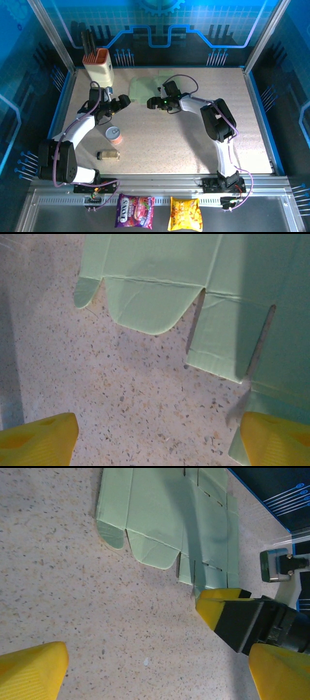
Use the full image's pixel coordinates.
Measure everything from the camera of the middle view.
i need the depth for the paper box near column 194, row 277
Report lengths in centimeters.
approximately 12.4cm
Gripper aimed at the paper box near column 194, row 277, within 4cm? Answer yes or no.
no
